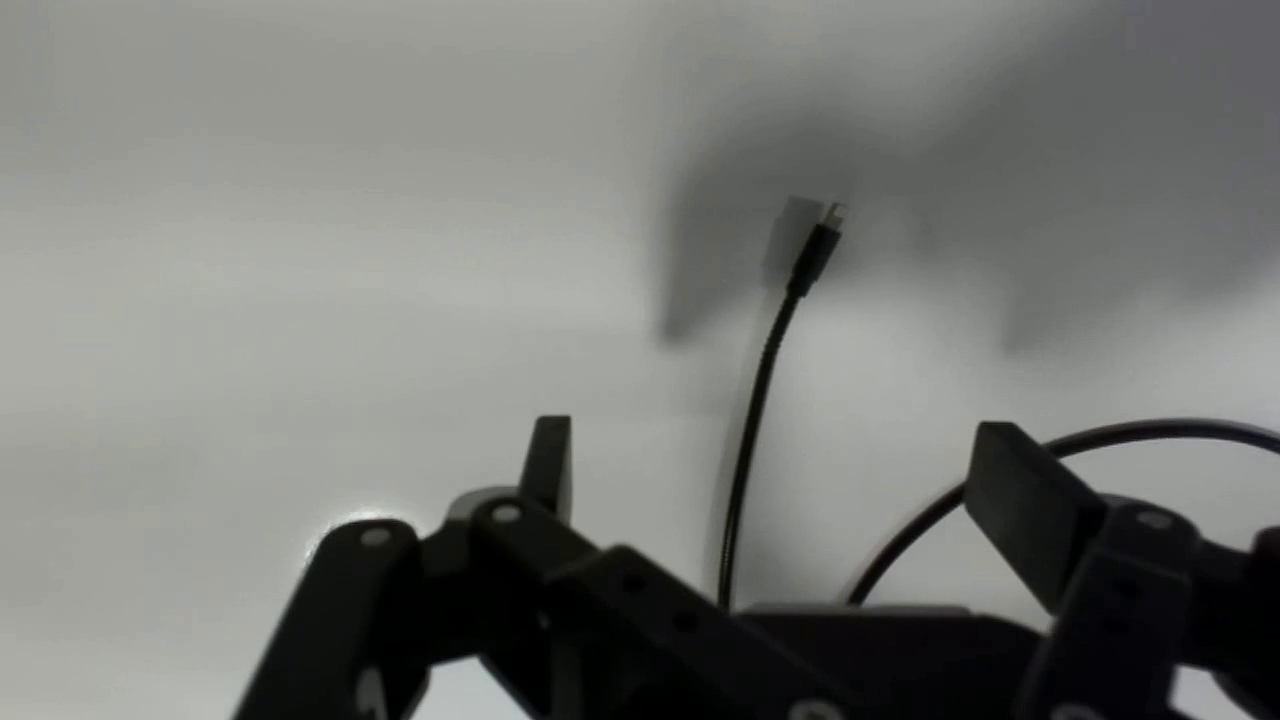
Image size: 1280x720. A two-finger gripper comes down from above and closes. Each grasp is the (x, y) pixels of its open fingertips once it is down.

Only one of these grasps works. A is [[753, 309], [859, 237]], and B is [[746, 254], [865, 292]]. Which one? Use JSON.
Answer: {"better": "B", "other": "slips"}

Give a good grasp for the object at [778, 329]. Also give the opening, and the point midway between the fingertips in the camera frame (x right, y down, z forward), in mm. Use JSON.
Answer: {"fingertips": [[660, 440], [826, 478]], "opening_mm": 49, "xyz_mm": [29, 28, 212]}

